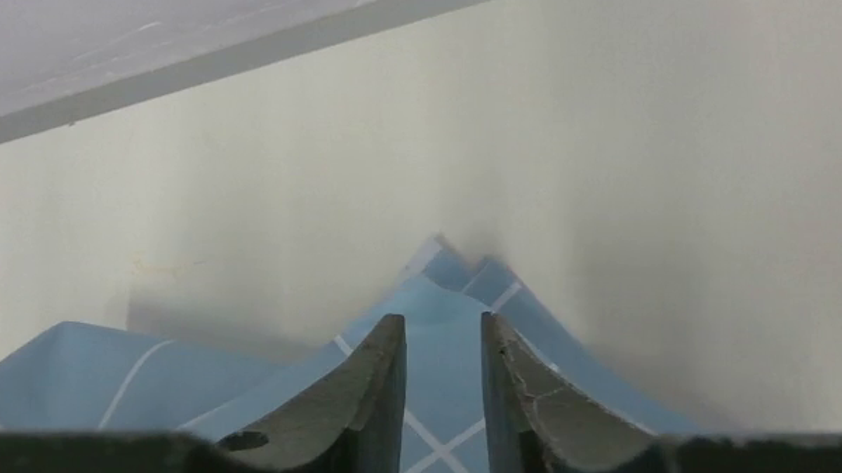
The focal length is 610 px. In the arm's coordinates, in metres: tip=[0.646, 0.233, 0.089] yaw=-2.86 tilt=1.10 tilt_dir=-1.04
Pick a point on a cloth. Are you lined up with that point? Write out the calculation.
Cloth: pixel (93, 376)
Going straight down, the gripper lands at: (530, 332)
Error right in the image ≈ -0.178 m
Error up in the image ≈ -0.017 m
Image right, in the arm's axes = (cos(yaw), sin(yaw)) = (cos(-2.86), sin(-2.86)) = (-0.961, -0.278)
Image up, in the arm's axes = (-sin(yaw), cos(yaw)) = (0.278, -0.961)
Move = error right * image right + error up * image up = -0.178 * (-0.961, -0.278) + (-0.017) * (0.278, -0.961) = (0.166, 0.066) m
New position = tip + move = (0.646, 0.233) + (0.166, 0.066) = (0.812, 0.299) m
Distance to move = sqrt(0.166^2 + 0.066^2) = 0.179 m
Lined up (within 0.02 m)? 0.179 >= 0.02, so no
